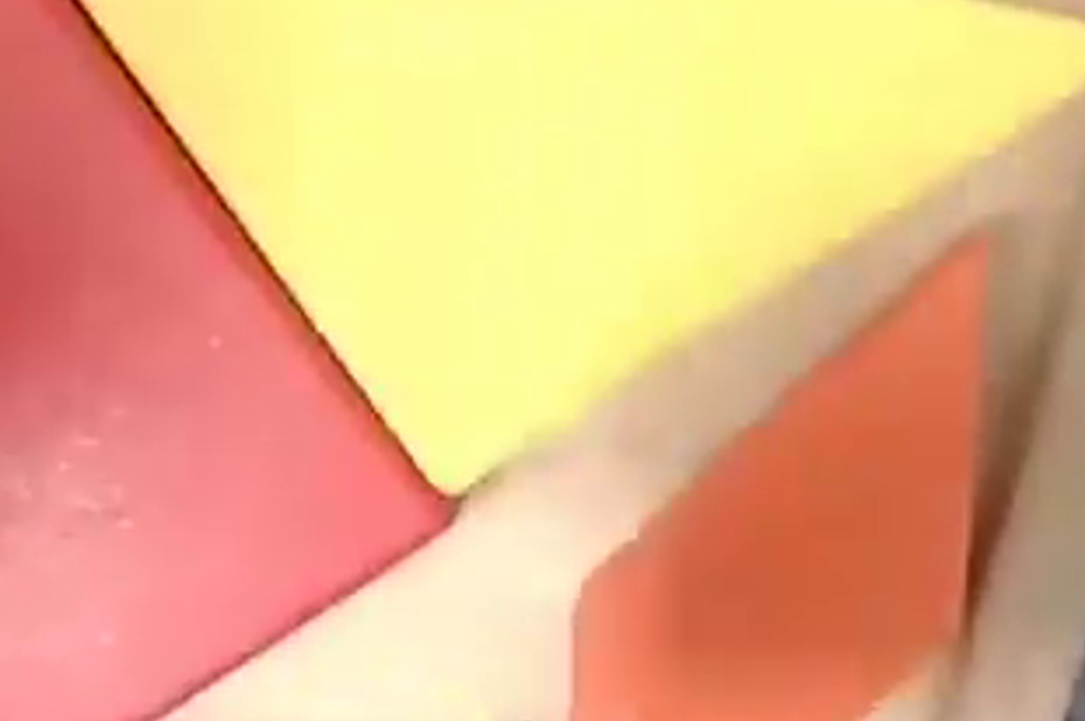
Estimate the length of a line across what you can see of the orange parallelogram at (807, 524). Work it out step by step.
Physical span ~ 2.7 cm
Endpoints: (733, 444), (932, 660)
Span in the image = sqrt((932 - 733)**2 + (660 - 444)**2) = 294 px
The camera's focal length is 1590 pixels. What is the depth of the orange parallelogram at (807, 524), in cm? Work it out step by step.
Depth = focal length * physical span / span in the image = 1590 * 2.7 / 294 = 14.6 cm
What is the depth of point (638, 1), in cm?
12.9
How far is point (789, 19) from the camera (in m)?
0.129
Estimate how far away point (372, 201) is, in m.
0.135
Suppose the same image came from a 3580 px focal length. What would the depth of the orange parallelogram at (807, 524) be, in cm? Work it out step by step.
Depth = focal length * physical span / span in the image = 3580 * 2.7 / 294 = 32.9 cm
